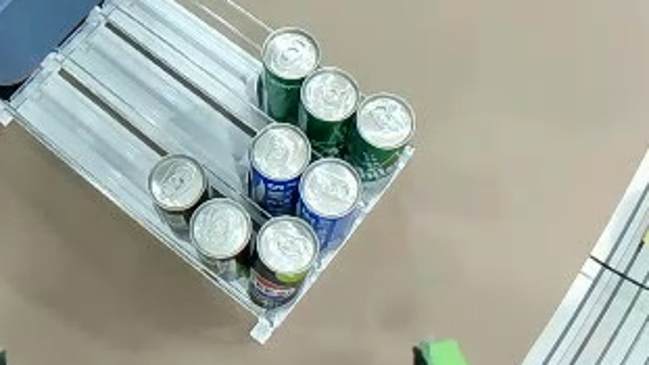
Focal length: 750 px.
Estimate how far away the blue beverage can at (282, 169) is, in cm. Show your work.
Real size ≈ 4.5 cm
Edge pixels: (249, 161), (301, 175)
Size in pixels = √((301 - 249)² + (175 - 161)²) = 54 px
Depth = focal length × real size / size in pixels = 750 × 4.5 / 54 = 62.5 cm
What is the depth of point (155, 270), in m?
0.735
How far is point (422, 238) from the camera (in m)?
0.733
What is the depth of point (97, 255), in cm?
74.3
